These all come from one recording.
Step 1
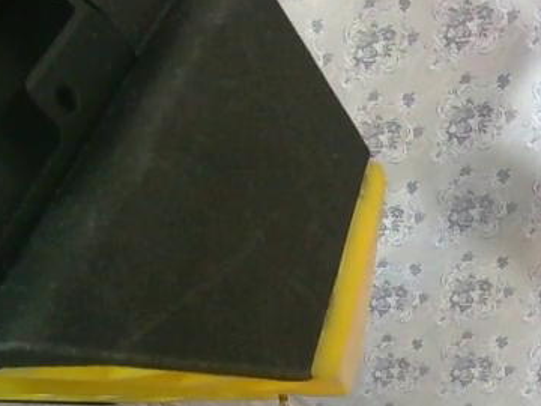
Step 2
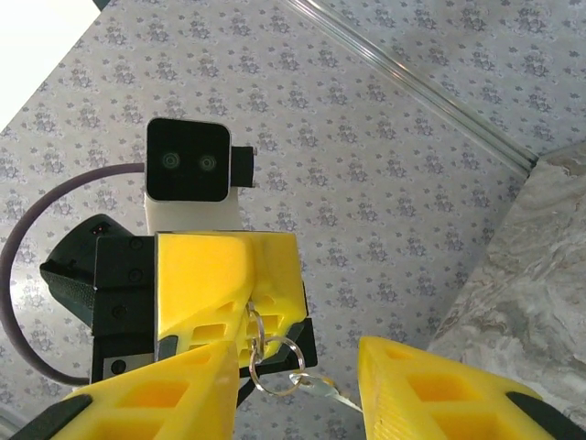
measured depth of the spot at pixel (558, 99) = 23 inches
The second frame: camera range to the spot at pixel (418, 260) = 29 inches
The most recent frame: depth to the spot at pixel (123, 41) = 28 inches
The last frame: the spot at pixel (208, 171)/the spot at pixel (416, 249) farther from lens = the spot at pixel (416, 249)
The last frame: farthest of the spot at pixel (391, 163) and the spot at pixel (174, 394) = the spot at pixel (391, 163)
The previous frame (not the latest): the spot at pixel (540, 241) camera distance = 21 inches
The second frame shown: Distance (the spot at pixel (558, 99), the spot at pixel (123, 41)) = 32 inches
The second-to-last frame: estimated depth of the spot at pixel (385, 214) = 22 inches
